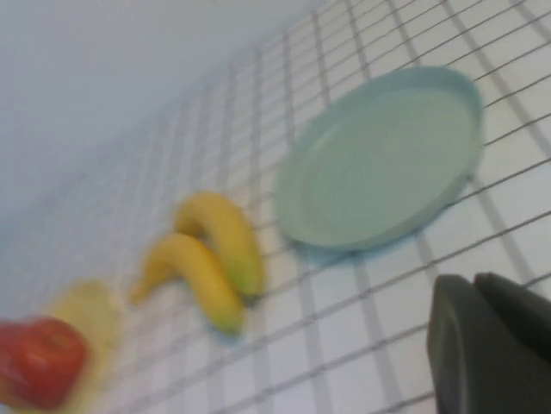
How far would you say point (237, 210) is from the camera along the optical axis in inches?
17.96

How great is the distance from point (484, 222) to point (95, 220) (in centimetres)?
58.9

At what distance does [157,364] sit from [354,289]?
20.2cm

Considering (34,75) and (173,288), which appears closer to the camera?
(173,288)

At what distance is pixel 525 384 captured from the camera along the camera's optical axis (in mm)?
73

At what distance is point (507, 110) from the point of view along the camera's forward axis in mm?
382

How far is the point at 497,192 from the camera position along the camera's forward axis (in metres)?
0.337

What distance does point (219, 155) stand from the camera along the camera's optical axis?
0.639m

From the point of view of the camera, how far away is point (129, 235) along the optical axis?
2.157 feet

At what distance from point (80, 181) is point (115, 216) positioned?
10.13 inches

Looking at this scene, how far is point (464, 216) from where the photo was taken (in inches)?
13.42

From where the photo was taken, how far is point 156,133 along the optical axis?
0.844m

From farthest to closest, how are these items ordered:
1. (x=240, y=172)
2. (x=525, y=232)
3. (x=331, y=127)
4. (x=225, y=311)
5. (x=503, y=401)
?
(x=240, y=172)
(x=331, y=127)
(x=225, y=311)
(x=525, y=232)
(x=503, y=401)

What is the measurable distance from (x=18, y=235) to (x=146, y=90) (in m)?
0.385

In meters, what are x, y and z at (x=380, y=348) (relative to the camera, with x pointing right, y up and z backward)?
(0.065, -0.079, -0.319)

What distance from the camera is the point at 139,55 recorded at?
79.0 cm

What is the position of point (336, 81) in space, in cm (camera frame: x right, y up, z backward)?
(6.9, 15.1, -57.8)

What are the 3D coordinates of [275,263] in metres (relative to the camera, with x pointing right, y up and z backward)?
(0.002, -0.038, -0.436)

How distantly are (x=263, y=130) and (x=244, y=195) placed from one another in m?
0.107

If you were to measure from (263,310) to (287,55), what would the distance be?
1.393 ft

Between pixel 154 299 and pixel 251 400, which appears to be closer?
pixel 251 400

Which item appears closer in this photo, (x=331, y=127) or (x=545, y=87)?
(x=545, y=87)

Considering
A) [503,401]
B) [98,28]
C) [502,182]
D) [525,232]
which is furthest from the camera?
[98,28]
